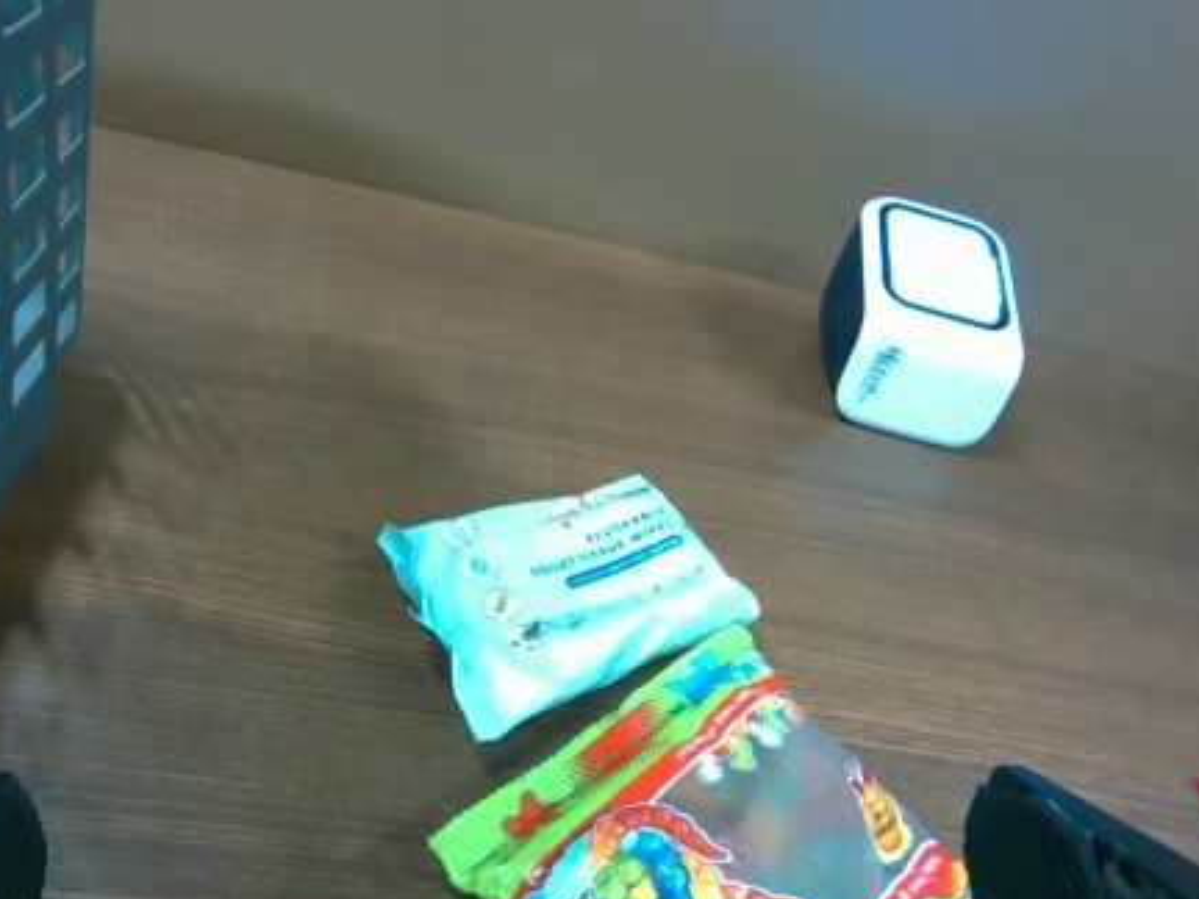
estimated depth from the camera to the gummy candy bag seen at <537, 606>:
11.6 inches
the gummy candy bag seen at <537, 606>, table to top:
1.3 inches
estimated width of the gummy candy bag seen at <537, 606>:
2.7 inches
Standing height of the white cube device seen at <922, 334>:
3.3 inches
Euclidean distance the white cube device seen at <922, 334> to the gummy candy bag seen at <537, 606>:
11.3 inches
